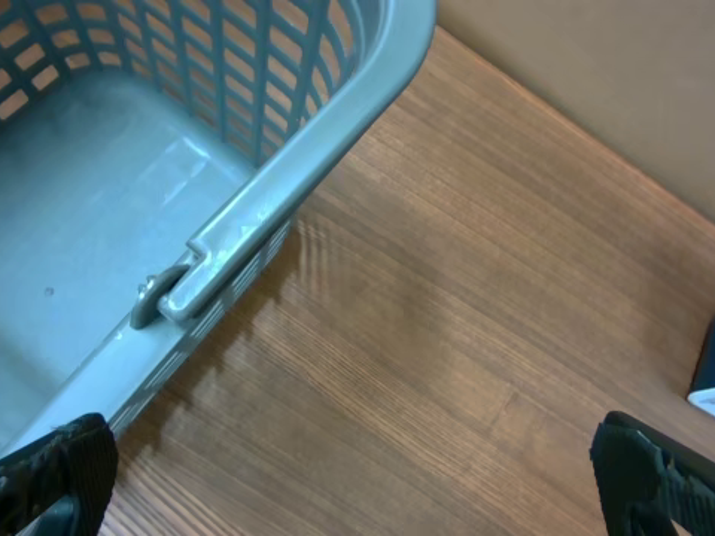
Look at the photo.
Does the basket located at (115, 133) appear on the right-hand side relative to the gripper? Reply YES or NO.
NO
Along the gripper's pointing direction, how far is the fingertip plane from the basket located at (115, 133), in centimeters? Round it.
~34 cm
